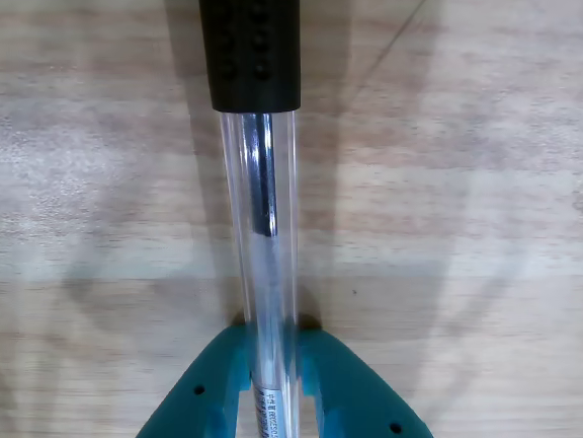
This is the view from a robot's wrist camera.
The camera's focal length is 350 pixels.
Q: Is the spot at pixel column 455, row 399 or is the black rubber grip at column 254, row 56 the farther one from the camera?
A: The spot at pixel column 455, row 399
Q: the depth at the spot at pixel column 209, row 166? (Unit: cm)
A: 10.4 cm
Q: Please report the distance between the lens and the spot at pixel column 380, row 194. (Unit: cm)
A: 10.9 cm
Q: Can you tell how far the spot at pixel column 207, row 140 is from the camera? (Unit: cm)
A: 10.1 cm
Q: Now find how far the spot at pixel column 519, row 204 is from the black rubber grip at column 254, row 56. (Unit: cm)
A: 9.2 cm
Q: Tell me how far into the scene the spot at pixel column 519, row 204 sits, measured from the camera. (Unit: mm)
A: 117 mm
